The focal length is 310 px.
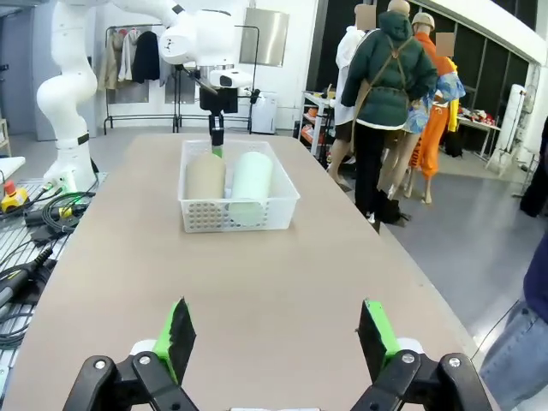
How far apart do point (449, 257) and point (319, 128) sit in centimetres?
180.4

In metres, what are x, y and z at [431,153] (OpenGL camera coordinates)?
(1.486, 0.600, -2.656)

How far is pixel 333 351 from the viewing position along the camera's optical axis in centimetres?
35.7

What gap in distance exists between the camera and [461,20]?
3.623m

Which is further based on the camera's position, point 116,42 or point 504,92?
point 504,92

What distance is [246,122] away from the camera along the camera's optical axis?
4188mm

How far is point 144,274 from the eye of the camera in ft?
1.429

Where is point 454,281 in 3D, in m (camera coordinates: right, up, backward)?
(1.231, -0.441, -1.867)

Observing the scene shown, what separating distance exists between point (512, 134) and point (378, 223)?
4.520 m

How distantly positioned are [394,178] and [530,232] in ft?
6.586

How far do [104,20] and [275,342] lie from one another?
4.327 m

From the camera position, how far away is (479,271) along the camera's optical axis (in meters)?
1.993

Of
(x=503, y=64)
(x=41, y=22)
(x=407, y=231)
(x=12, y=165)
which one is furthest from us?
(x=503, y=64)

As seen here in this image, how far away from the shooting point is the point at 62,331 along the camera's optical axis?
315mm

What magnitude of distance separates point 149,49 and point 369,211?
3205 millimetres

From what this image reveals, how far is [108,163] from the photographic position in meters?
2.860

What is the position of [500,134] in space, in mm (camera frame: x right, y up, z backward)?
(4347, 1601, -4744)

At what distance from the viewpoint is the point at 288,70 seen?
3.962 metres

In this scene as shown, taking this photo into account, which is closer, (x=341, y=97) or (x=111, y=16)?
(x=341, y=97)

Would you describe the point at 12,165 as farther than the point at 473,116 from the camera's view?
No

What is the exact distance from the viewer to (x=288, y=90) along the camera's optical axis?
410.9 cm

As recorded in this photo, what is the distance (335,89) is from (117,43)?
109.06 inches

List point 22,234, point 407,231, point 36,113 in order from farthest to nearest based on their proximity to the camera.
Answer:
point 36,113, point 407,231, point 22,234
